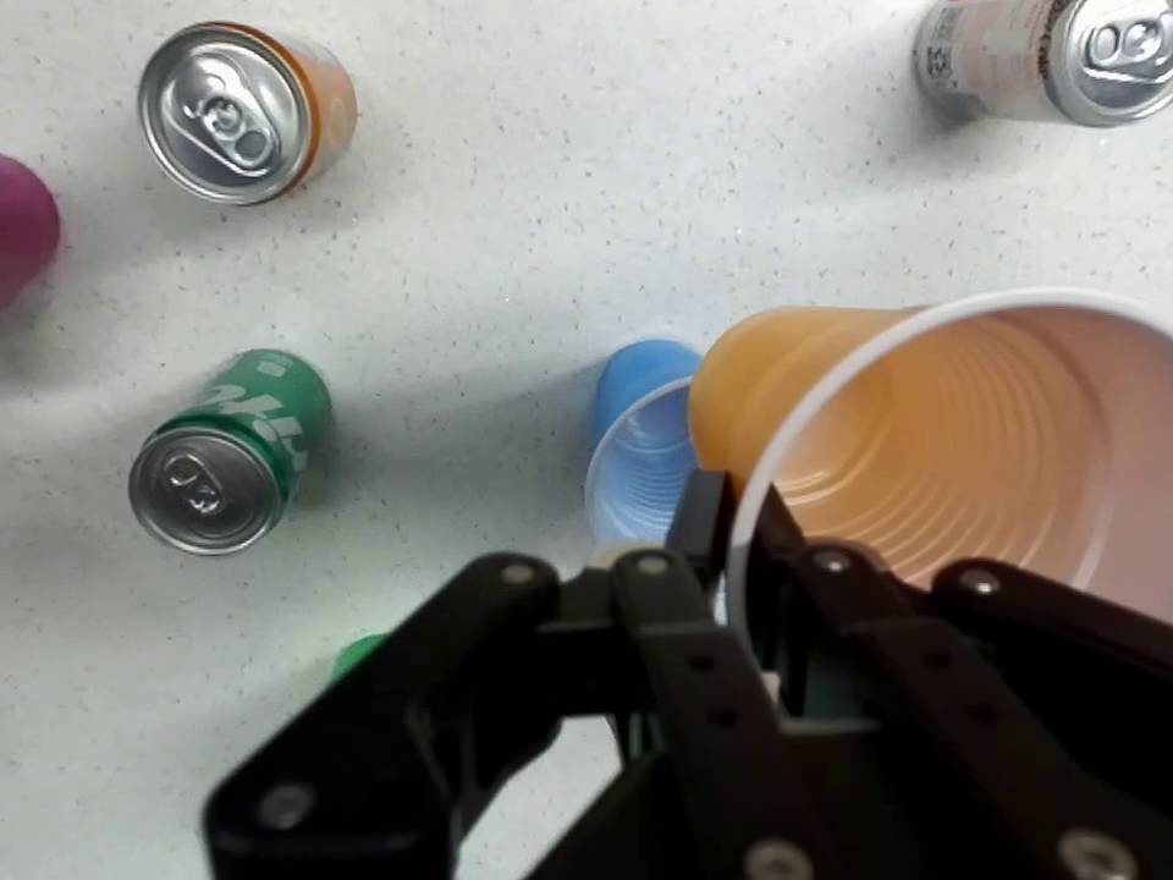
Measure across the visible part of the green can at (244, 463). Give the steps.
Real span ≈ 5.1 cm
Opposite edges: (188, 407), (286, 505)
Apparent span = √((286 - 188)² + (505 - 407)²) = 139 px
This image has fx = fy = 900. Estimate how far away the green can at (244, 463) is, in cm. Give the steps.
Distance from the camera = focal length · real span / apparent span = 900 · 5.1 / 139 = 33.0 cm
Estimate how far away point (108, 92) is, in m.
0.383
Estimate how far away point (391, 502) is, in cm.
46.0
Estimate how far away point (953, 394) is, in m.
0.224
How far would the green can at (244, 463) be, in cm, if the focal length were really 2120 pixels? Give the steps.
Distance from the camera = focal length · real span / apparent span = 2120 · 5.1 / 139 = 77.8 cm
